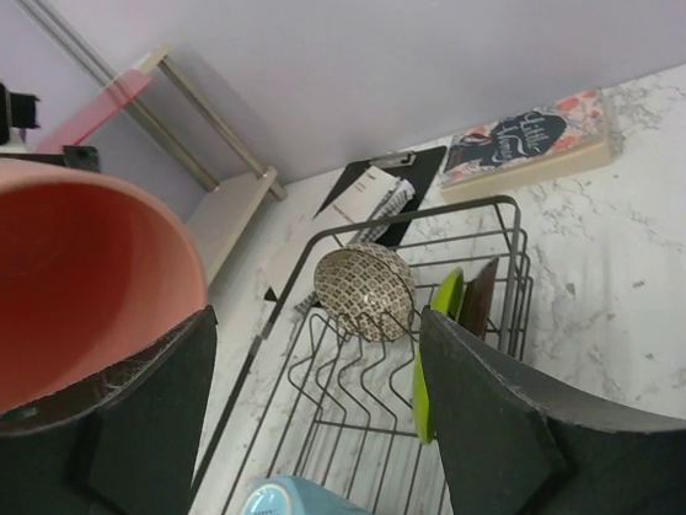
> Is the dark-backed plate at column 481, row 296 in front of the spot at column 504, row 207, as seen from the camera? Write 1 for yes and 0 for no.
1
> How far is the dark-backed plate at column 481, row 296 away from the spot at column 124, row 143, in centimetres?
81.3
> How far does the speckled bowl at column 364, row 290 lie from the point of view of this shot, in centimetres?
55.5
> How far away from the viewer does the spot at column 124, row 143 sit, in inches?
36.0
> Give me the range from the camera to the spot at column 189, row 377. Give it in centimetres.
11.8
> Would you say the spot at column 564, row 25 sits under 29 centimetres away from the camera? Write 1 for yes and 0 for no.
0
